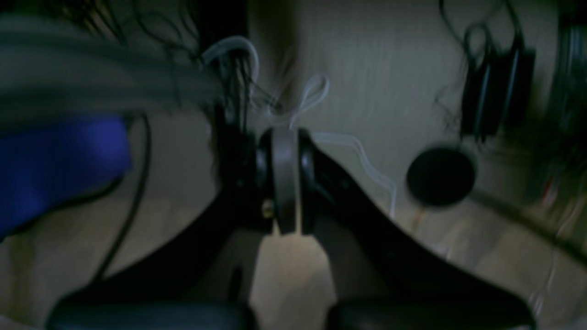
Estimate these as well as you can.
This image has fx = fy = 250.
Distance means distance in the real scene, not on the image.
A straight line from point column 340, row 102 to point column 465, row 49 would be 15.9cm long.
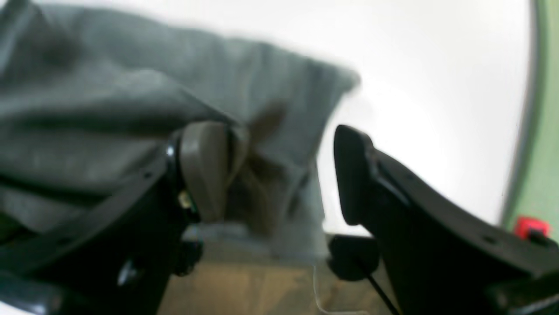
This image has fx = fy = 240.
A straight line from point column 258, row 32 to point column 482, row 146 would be 16.5cm long.
